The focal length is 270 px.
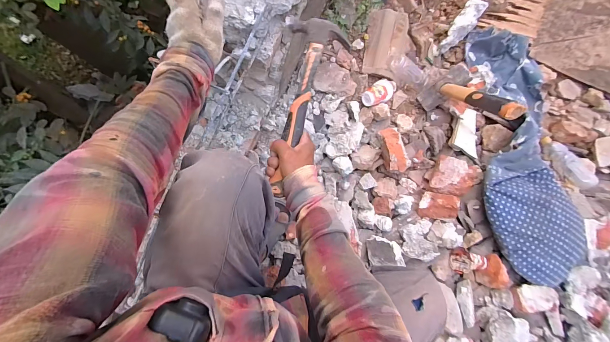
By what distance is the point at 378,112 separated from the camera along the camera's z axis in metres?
0.787

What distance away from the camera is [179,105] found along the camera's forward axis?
0.362m

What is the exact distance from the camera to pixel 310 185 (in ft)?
1.365

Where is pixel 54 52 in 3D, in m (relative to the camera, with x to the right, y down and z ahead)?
(-1.161, -0.551, 1.264)

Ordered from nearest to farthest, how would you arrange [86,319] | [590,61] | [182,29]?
[86,319], [182,29], [590,61]

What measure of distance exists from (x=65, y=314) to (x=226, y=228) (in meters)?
0.177

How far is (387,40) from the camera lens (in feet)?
2.683

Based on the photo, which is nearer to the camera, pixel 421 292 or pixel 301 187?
pixel 301 187

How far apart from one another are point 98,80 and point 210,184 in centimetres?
132.6

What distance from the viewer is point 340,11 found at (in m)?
0.801

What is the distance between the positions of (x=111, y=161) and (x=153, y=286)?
186 millimetres

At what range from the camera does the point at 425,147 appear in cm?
81.0

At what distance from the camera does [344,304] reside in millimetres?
359

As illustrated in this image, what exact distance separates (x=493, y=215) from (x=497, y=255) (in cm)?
10.7

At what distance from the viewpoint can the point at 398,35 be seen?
812 millimetres

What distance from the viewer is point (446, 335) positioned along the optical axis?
2.163ft

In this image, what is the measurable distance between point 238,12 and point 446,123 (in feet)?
2.228

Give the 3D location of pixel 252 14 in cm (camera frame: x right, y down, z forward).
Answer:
(-9.1, -27.0, 46.9)

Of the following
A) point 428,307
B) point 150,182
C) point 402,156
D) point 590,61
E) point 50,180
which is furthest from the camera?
point 590,61

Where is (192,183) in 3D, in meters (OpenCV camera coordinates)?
(-0.136, 0.015, 0.329)

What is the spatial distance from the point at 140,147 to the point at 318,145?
0.511 meters

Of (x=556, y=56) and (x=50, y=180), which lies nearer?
(x=50, y=180)

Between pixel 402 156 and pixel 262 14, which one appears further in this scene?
pixel 402 156
